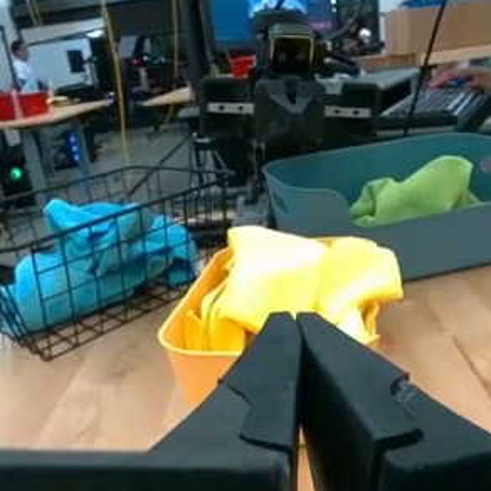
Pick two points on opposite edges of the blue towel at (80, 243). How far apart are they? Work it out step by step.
True span ≈ 12.2 cm
Edge pixels: (68, 204), (101, 307)
Apparent span = √((101 − 68)² + (307 − 204)²) = 108 px
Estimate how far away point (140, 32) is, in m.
4.744
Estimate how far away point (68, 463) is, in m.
0.034
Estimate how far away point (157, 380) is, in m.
0.467
